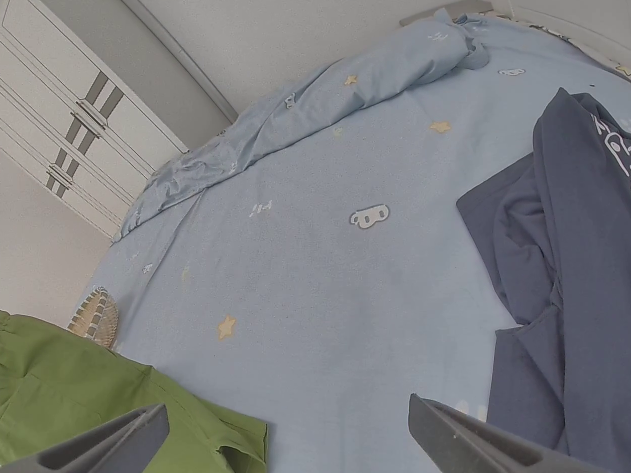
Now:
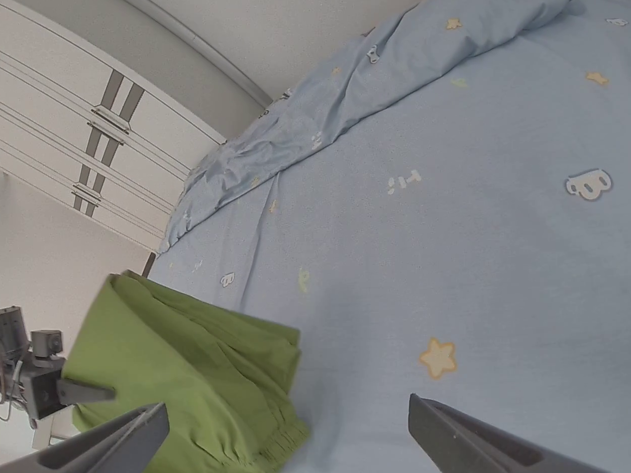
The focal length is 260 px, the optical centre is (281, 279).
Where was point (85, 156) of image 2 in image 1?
[64, 141]
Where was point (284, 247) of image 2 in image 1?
[184, 248]
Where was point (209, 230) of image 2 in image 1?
[150, 228]
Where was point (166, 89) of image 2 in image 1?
[143, 97]
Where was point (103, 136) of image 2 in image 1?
[83, 127]
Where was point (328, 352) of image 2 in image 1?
[178, 321]
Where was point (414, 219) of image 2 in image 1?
[253, 236]
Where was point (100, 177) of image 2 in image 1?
[75, 163]
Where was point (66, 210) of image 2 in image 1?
[39, 187]
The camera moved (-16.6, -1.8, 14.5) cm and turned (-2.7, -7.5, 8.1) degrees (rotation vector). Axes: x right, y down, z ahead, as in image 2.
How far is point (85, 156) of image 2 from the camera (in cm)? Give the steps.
In image 1: (64, 141)
Lens distortion: too large to triangulate
Estimated depth ≈ 132.1 cm
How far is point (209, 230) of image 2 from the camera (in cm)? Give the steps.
In image 1: (150, 228)
Lens distortion: too large to triangulate
Estimated depth ≈ 81.3 cm
